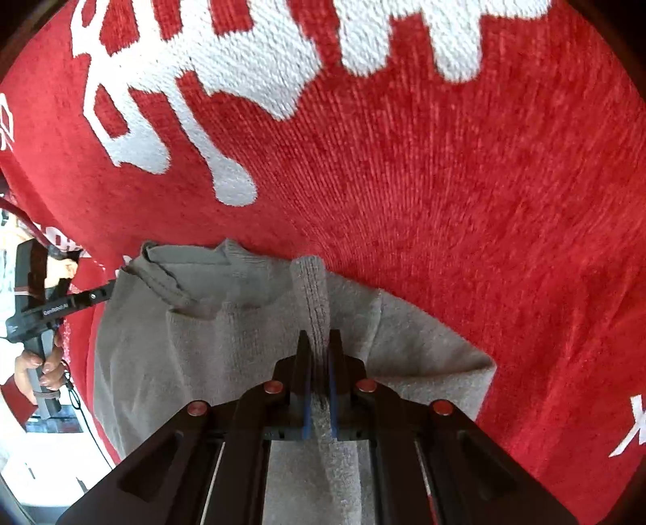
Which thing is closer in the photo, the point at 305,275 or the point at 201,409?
the point at 201,409

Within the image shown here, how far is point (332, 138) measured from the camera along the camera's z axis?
7.7cm

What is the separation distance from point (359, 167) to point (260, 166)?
42 mm

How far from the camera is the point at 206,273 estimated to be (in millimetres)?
211

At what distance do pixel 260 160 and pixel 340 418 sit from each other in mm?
102

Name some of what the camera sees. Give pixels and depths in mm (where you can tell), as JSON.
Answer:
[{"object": "red carpet", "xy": [464, 202], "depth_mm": 91}, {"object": "grey sweater", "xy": [226, 343]}]

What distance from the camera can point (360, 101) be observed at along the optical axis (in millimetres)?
62

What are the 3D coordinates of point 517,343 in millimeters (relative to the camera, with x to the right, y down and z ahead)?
(126, 43, 114)

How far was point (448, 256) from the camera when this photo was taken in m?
0.13

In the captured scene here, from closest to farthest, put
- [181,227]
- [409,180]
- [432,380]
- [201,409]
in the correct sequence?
[201,409] < [409,180] < [432,380] < [181,227]

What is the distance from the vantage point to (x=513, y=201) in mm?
81

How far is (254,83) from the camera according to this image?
2.34 inches

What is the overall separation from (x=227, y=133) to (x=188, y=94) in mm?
23

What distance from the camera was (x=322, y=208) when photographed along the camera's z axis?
0.12m

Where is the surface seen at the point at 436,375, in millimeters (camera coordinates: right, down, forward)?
(70, 59, 126)

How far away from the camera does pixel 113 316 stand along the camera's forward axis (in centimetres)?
25.9

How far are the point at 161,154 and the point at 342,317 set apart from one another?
5.45 inches

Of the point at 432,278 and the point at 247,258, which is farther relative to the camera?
the point at 247,258
